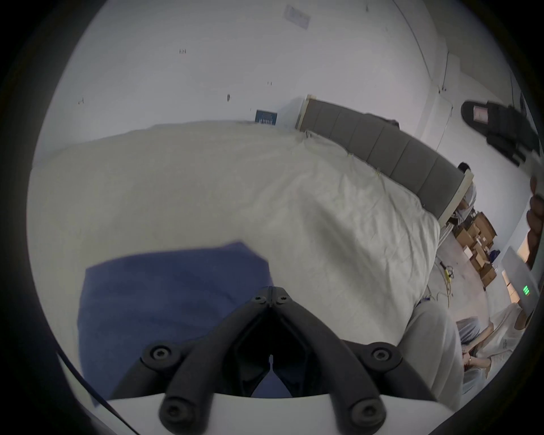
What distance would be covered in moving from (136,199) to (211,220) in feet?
0.517

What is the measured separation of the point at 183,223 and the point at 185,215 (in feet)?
0.061

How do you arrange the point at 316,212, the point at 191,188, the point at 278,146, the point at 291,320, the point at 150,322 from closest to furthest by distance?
1. the point at 291,320
2. the point at 150,322
3. the point at 191,188
4. the point at 316,212
5. the point at 278,146

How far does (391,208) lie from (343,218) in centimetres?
30.5

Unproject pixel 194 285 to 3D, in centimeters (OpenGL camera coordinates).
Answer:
(-8.9, -7.8, -15.9)

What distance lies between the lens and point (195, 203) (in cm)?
26.1

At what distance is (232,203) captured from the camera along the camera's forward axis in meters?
0.288

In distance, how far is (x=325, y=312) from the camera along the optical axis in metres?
0.183

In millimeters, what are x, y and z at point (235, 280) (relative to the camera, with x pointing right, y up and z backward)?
(-44, -75, -181)

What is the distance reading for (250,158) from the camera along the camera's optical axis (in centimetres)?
45.4

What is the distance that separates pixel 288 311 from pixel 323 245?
0.214 meters

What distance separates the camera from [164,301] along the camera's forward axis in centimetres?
13.3

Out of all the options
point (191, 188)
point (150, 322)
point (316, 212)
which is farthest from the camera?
point (316, 212)

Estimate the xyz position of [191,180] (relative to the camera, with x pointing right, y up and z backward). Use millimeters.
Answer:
(-170, 79, -305)

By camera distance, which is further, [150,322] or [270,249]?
[270,249]

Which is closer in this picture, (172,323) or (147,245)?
(172,323)

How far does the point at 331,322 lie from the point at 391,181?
734 millimetres

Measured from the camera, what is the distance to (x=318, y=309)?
0.184 meters

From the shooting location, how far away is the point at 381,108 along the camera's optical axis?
1491 millimetres

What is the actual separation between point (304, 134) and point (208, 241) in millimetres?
1006

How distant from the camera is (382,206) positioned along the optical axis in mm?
474

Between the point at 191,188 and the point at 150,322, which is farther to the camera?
the point at 191,188

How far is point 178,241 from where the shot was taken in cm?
19.8
